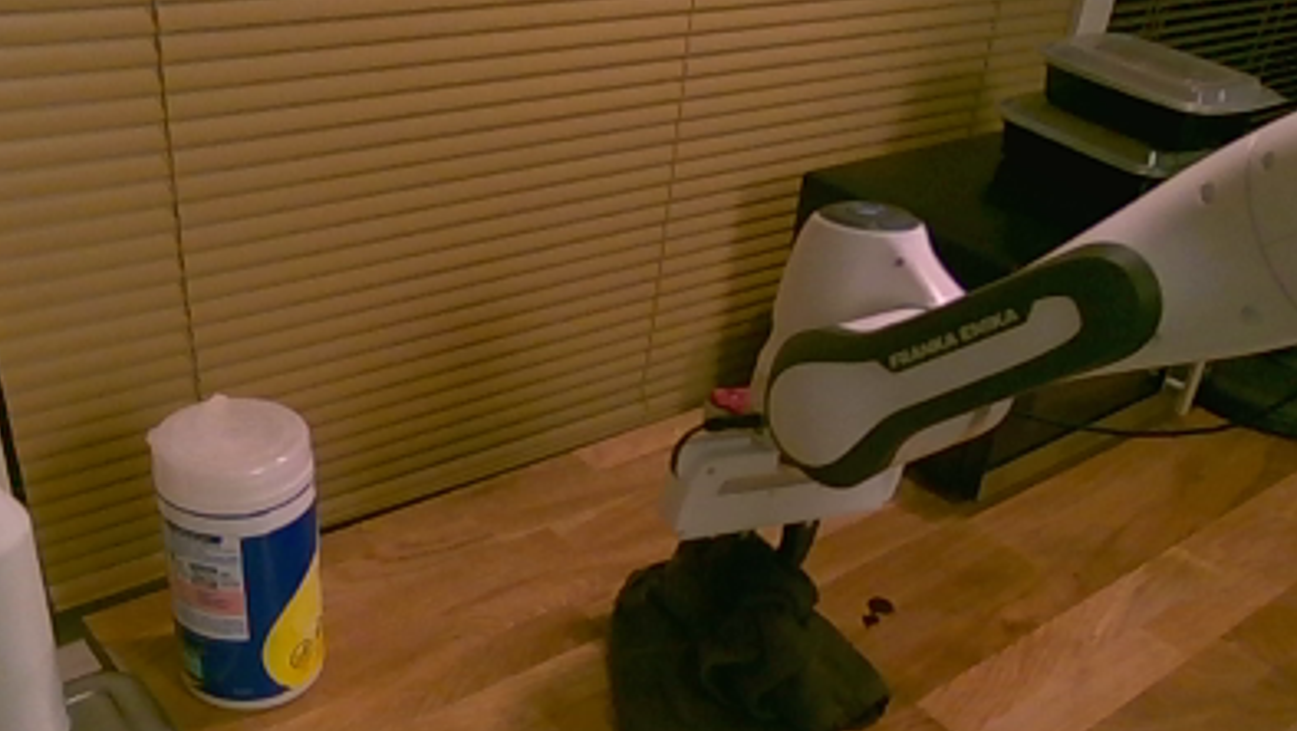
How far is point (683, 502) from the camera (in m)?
0.96
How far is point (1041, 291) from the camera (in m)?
0.68
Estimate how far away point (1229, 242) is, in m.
0.63
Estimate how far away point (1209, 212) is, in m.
0.64
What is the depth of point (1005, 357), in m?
0.70
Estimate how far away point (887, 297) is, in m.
0.86
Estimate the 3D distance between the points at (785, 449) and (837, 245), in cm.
14.7
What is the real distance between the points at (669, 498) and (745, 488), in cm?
5.7
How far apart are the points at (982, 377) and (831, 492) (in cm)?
30.5
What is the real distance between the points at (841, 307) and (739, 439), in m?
0.13
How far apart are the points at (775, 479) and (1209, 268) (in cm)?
38.9
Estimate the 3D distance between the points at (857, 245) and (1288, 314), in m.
0.28
